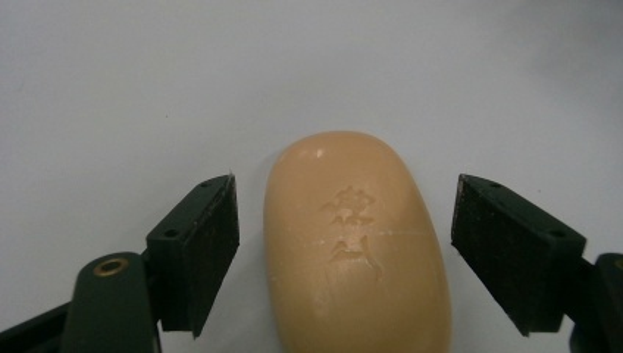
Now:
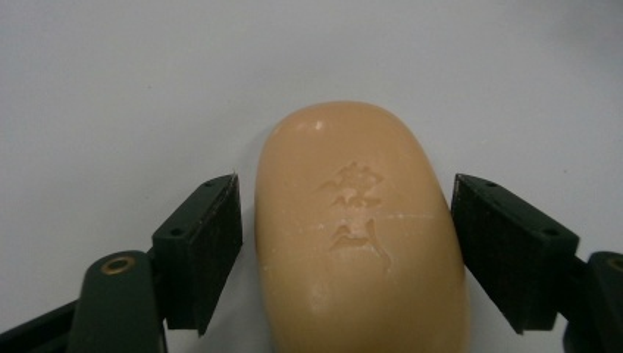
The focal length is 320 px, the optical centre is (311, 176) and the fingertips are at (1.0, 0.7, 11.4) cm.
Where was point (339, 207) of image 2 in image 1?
[337, 225]
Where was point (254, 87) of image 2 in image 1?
[259, 115]
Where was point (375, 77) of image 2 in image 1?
[369, 107]
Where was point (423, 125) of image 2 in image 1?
[412, 151]
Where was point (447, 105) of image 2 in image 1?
[434, 132]
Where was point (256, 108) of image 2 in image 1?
[261, 134]
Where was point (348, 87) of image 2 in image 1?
[345, 116]
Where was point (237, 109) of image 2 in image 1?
[244, 135]
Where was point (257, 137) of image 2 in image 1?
[264, 162]
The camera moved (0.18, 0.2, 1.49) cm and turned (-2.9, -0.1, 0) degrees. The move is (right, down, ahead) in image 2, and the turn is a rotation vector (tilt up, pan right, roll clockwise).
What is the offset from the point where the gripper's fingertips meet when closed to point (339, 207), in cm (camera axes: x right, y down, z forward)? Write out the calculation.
In image 1: (337, 225)
Lens distortion: small
With the camera's turn undone = (337, 225) rotated by (2.9, 0.1, 0) degrees = (337, 209)
Shift in x = 337 - 339 = -2 px, too small to triangulate
Depth by eye: about 8.9 cm
Right of the camera = (x - centre x) * depth / focal length = (339 - 311) * 8.9 / 320 = 0.8 cm
Down from the camera = (y - centre y) * depth / focal length = (207 - 176) * 8.9 / 320 = 0.9 cm
From the fingertips = (right, down, depth) - fingertips = (0.8, 0.9, 8.9) - (1.0, 0.7, 11.4) = (-0.2, 0.2, -2.5) cm
If I closed now, would that point be between the fingertips? yes
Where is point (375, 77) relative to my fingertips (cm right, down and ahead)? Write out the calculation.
In image 1: (369, 107)
Lens distortion: small
With the camera's turn undone = (369, 107) rotated by (2.9, 0.1, 0) degrees = (370, 90)
Shift in y = 90 - 77 = 13 px
Pixels from centre = 90 - 176 = -86 px
Depth = (focal length * move down - pixels from centre * move ahead) / shift = (320 * 0.2 - (-86) * 1.49) / 13 = (64 - (-128.14)) / 13 = 192.14 / 13 = 14.8 cm
Right of the camera = (x - centre x) * depth / focal length = (375 - 311) * 14.8 / 320 = 3.0 cm
Down from the camera = (y - centre y) * depth / focal length = (77 - 176) * 14.8 / 320 = -4.6 cm
From the fingertips = (right, down, depth) - fingertips = (3.0, -4.6, 14.8) - (1.0, 0.7, 11.4) = (2.0, -5.3, 3.4) cm
If I closed now, would that point be between the fingertips? no
